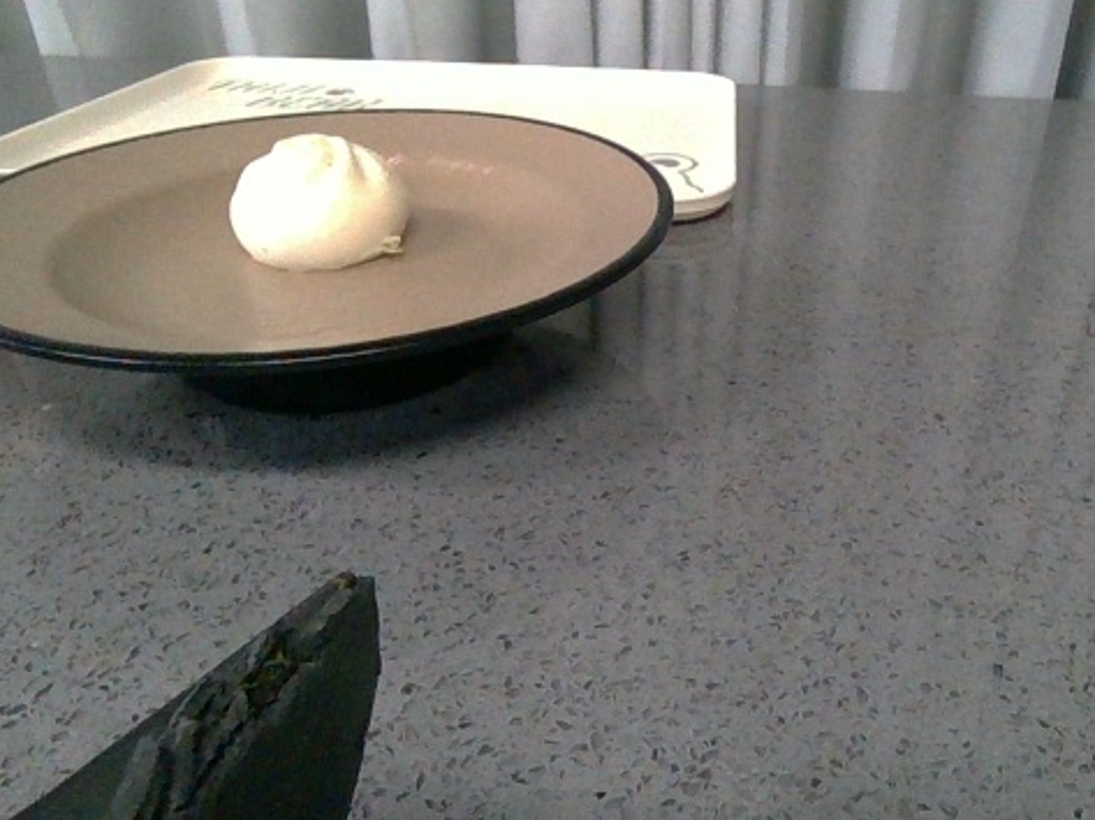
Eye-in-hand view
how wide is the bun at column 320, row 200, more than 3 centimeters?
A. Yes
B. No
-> A
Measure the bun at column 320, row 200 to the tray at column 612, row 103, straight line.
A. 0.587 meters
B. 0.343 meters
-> B
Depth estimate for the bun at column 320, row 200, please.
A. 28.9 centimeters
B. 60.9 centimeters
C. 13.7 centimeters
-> A
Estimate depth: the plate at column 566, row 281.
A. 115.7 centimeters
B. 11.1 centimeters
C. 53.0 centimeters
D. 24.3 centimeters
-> D
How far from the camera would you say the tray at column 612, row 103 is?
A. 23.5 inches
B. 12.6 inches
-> A
